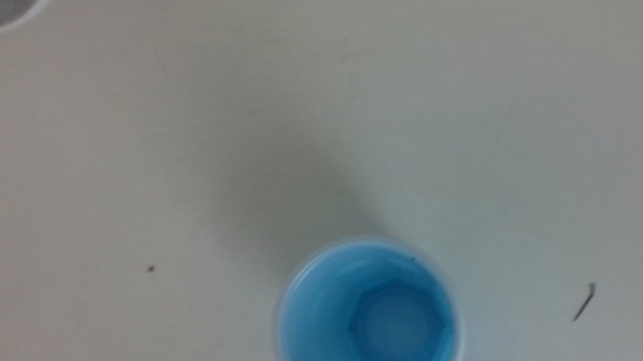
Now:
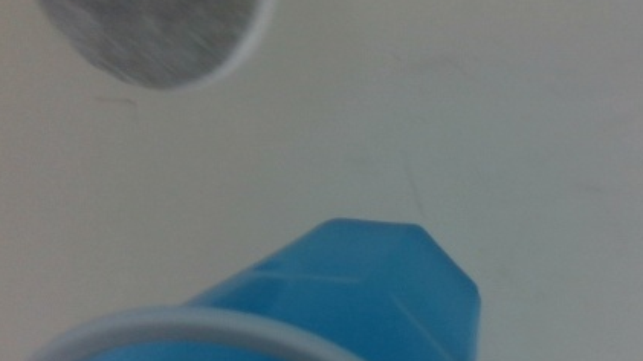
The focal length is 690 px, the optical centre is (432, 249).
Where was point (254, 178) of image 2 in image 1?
[57, 79]
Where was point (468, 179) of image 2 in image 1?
[203, 51]
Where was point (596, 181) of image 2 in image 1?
[285, 36]
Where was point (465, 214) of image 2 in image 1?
[204, 75]
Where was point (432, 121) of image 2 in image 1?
[176, 19]
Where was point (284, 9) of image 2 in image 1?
out of view
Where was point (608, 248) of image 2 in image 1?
[300, 77]
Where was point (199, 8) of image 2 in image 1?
out of view
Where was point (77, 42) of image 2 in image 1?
out of view
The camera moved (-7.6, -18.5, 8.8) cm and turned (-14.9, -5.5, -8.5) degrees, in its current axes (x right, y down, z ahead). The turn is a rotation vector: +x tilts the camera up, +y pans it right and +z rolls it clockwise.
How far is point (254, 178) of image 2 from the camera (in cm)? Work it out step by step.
Same point in image 1: (57, 79)
Lens distortion: small
Without the rotation = (57, 79) rotated by (14.9, 5.5, 8.5) degrees = (146, -170)
Shift in y = -170 − 178 = -348 px
Pixels from centre = -170 − 249 = -419 px
Depth = (focal length × move down − pixels from centre × move ahead) ÷ shift = (690 × (-18.5) − (-419) × 8.8) ÷ (-348) = (-12765 − (-3687.2)) ÷ (-348) = -9077.8 ÷ (-348) = 26.1 cm
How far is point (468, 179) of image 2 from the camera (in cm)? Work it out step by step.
Same point in image 1: (203, 51)
Lens distortion: small
Without the rotation = (203, 51) rotated by (14.9, 5.5, 8.5) degrees = (300, -187)
Shift in y = -187 − 179 = -366 px
Pixels from centre = -187 − 249 = -436 px
Depth = (focal length × move down − pixels from centre × move ahead) ÷ shift = (690 × (-18.5) − (-436) × 8.8) ÷ (-366) = (-12765 − (-3836.8)) ÷ (-366) = -8928.2 ÷ (-366) = 24.4 cm
